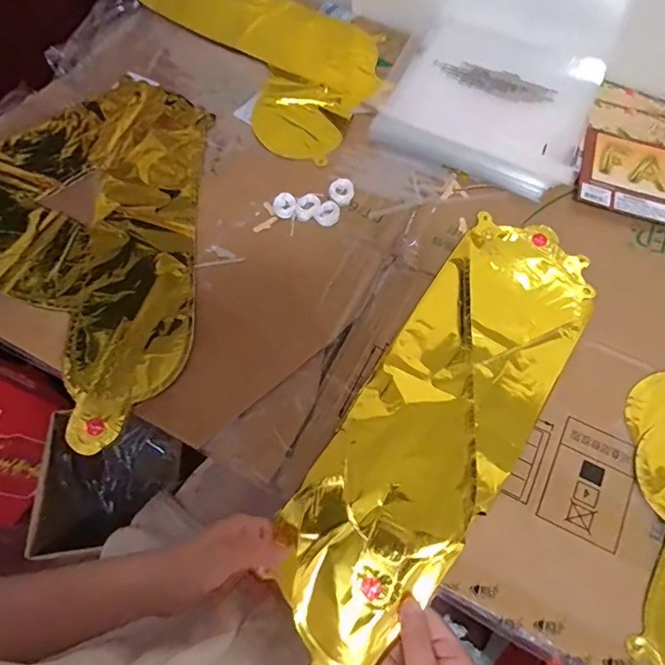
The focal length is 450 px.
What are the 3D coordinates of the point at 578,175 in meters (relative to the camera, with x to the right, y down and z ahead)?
(0.268, -0.171, 0.473)

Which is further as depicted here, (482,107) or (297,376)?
(482,107)

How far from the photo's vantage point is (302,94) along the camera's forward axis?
56.0 centimetres

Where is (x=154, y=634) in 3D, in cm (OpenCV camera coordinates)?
(-13.9, 23.9, 37.5)

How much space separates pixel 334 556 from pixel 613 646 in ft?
0.704

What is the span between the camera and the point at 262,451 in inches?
15.52

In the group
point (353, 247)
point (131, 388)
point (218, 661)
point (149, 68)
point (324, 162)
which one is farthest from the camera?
point (149, 68)

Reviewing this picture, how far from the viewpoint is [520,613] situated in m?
0.333

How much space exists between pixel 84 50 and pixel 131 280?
1.199 feet

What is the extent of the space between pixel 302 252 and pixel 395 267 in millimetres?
95

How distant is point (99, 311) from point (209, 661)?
0.309 m

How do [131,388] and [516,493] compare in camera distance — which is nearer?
[516,493]

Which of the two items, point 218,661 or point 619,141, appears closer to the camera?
point 218,661

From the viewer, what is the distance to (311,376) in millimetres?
418

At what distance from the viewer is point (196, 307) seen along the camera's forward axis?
0.444 metres

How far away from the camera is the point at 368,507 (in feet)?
1.190

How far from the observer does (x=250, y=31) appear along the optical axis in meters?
0.644

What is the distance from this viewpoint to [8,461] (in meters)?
1.012

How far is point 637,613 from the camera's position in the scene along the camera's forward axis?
12.74 inches

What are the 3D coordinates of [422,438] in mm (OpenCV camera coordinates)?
(76, 90, 378)

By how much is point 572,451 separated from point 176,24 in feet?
2.414

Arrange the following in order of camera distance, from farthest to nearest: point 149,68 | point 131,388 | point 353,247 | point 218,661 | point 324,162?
point 149,68 → point 324,162 → point 353,247 → point 131,388 → point 218,661

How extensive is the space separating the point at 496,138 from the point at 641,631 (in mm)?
507
